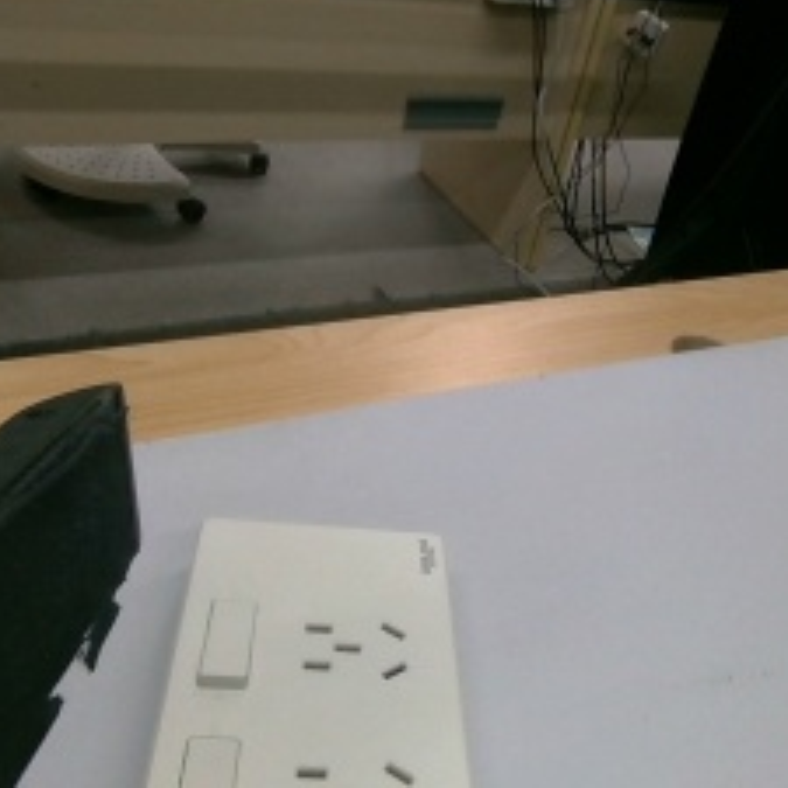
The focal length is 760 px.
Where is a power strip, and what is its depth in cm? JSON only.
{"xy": [313, 691], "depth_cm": 21.4}
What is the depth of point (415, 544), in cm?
26.4
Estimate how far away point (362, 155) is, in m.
2.272
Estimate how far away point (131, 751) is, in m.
0.217
